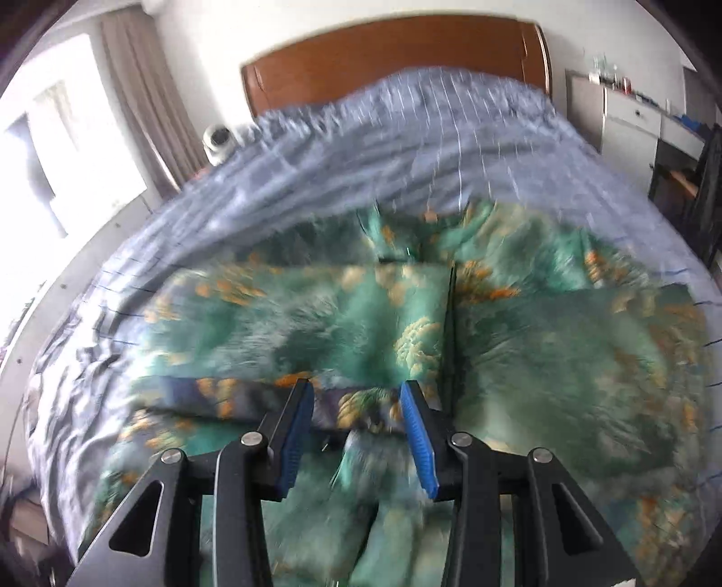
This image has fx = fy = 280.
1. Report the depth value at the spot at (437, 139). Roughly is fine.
Estimated at 61 cm.
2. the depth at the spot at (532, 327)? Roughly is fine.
Roughly 16 cm from the viewpoint.
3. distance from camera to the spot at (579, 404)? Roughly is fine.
Depth: 12 cm.
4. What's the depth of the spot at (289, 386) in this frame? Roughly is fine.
17 cm, roughly.
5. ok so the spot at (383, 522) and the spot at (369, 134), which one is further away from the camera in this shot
The spot at (369, 134) is the farther one.
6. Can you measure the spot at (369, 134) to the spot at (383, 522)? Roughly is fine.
Straight line: 96 cm.
